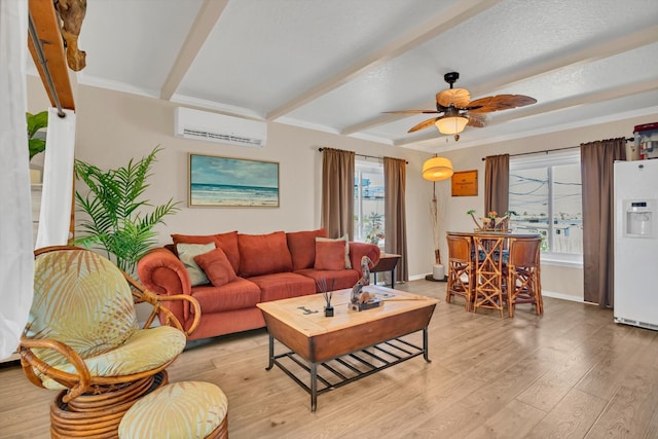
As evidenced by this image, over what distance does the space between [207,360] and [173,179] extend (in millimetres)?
1989

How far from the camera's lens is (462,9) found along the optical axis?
1.85m

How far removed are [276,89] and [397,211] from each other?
292 centimetres

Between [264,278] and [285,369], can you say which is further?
[264,278]

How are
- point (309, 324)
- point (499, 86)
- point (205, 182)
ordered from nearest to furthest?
point (309, 324), point (499, 86), point (205, 182)

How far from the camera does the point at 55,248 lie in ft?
5.43

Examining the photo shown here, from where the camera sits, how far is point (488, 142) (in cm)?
541

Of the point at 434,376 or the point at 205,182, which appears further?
the point at 205,182

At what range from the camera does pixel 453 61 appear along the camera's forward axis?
2.74 metres

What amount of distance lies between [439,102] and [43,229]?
2.95 m

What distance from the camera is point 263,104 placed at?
3873 millimetres

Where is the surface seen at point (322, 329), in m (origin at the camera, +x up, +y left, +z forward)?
(-0.66, 0.04, 1.97)

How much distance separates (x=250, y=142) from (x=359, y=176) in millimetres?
2082

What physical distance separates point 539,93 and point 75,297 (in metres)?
4.28

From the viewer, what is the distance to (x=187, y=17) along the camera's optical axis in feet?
7.13

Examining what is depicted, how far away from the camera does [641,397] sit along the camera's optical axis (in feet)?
6.79

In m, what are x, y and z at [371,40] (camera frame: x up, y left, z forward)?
(1.31, -0.31, 2.42)

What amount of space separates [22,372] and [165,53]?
2654 millimetres

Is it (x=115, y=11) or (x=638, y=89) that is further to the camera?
(x=638, y=89)

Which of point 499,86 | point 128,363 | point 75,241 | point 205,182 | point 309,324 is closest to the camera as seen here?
point 128,363

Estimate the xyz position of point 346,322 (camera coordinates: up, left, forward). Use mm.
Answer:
(-651, -114, 2092)

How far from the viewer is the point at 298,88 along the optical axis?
11.1 ft

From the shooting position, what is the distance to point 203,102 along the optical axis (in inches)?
147
